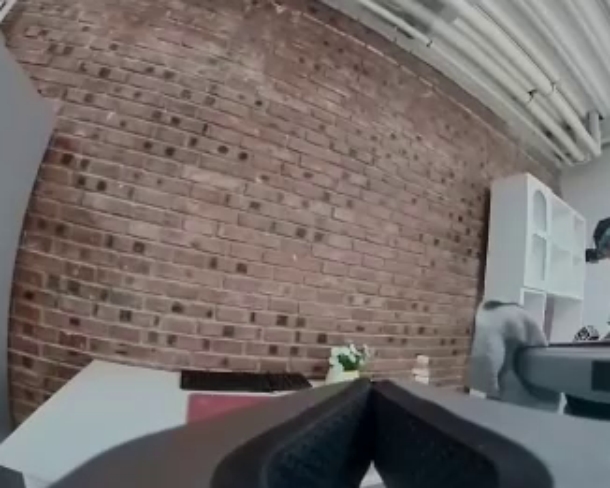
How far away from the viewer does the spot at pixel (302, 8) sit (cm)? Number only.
118.0
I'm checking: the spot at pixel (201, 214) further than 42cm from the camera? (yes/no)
Yes
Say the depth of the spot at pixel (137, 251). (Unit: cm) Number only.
93.5
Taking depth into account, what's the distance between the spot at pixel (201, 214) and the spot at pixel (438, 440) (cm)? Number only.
104.8
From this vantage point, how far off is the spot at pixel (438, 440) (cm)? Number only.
5.8
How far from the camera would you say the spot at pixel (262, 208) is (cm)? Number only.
108.6
